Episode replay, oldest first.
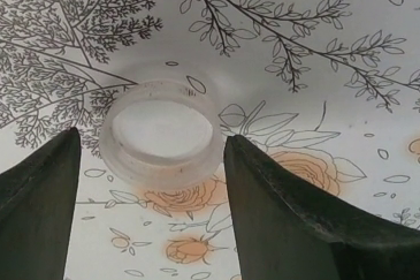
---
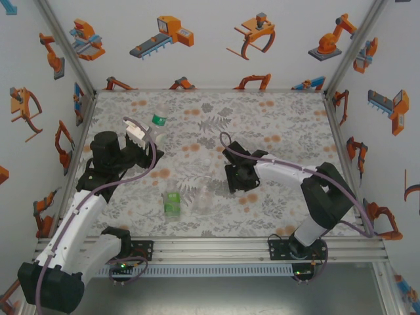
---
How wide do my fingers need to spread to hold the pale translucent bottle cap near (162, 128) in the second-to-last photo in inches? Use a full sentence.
The pale translucent bottle cap near (162, 128) in the second-to-last photo measures 1.7 inches across.
